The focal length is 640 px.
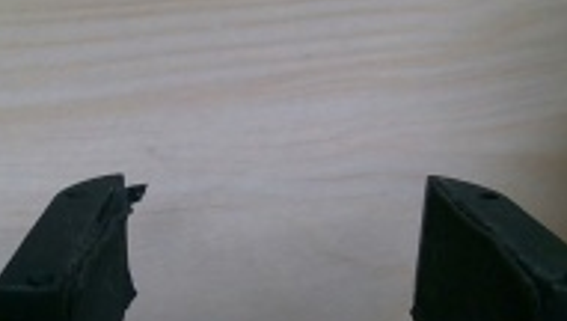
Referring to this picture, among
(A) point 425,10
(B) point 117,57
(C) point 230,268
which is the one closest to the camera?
(C) point 230,268

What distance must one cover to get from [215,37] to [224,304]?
6.9 cm

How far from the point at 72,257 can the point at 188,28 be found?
9.6 cm

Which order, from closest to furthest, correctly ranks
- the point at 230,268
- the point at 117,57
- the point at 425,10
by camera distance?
the point at 230,268 < the point at 117,57 < the point at 425,10

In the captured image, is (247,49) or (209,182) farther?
(247,49)

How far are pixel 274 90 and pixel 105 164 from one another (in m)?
0.044

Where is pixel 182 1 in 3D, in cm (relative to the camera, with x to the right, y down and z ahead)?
(-2.6, -4.0, 16.4)

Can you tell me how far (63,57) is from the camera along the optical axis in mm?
148

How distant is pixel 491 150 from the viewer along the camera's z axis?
159 millimetres

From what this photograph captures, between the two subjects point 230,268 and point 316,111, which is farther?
point 316,111

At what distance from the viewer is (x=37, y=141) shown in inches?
5.33

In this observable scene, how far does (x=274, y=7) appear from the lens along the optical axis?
169mm

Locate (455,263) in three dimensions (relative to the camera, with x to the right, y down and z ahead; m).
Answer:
(0.024, 0.014, 0.092)

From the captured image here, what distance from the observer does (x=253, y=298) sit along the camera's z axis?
0.420 ft

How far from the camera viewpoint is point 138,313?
0.122 meters

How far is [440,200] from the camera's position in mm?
96

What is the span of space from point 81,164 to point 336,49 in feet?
0.232

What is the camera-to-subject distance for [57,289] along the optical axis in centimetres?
6.9

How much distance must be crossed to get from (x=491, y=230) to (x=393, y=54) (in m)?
0.091

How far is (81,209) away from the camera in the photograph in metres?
0.087

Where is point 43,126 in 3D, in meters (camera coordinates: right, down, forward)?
(-0.053, -0.008, 0.138)

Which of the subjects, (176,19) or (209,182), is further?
(176,19)
